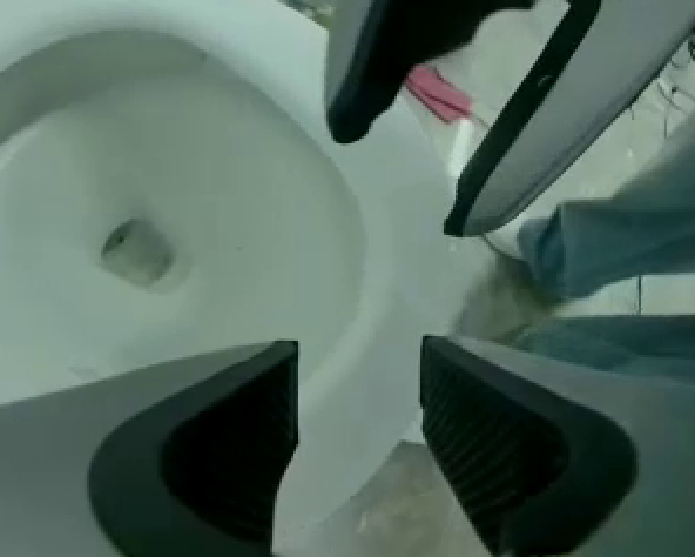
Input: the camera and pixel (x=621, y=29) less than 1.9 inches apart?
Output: no
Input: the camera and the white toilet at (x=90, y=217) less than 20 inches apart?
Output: yes
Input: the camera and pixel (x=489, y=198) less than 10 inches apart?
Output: yes
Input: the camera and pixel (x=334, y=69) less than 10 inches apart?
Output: yes
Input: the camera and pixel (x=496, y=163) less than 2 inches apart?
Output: no
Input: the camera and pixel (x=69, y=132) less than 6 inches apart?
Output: no
